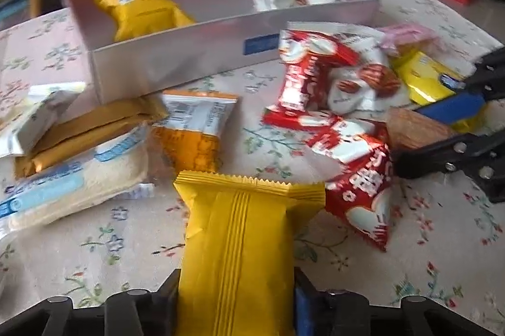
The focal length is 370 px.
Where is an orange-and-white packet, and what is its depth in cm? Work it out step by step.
Pixel: (191, 132)
Opposite edges: (156, 124), (220, 136)
Apparent size = √((220 − 156)² + (136 − 124)²) = 65 px
True size ≈ 4.1 cm
Distance = focal length × true size / apparent size = 370 × 4.1 / 65 = 23.3 cm
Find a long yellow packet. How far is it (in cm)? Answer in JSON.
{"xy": [69, 139], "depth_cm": 20.5}
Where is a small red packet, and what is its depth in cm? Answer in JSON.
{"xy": [356, 196], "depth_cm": 17.0}
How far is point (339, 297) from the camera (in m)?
0.099
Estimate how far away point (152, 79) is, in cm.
23.9
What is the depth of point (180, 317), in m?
0.117
